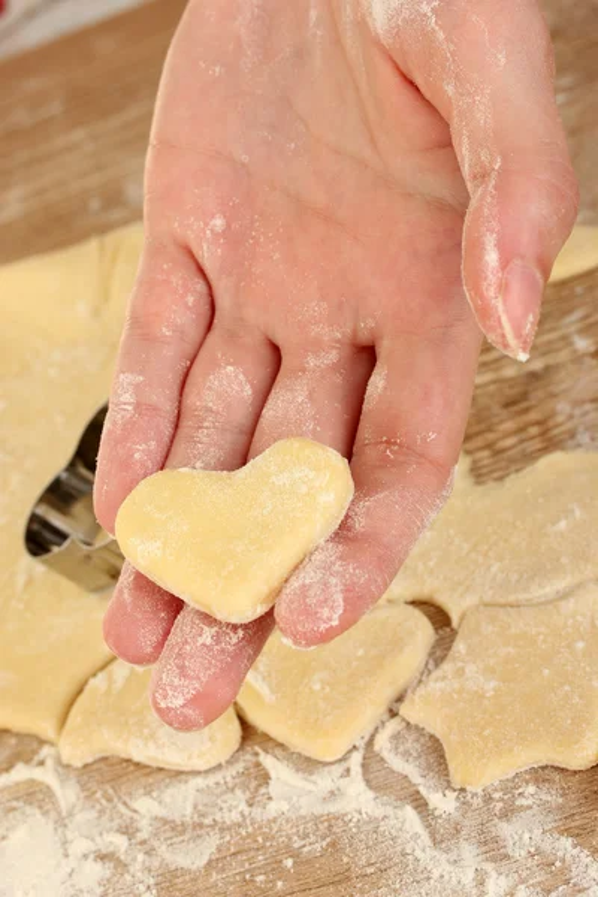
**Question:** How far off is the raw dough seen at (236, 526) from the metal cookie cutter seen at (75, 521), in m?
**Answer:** 0.087 meters.

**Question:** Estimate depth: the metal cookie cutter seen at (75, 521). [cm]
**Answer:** 37.6 centimeters.

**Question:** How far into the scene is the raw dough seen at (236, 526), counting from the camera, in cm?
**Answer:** 29.9 centimeters.

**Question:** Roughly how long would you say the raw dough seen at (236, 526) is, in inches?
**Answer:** 1.7 inches.

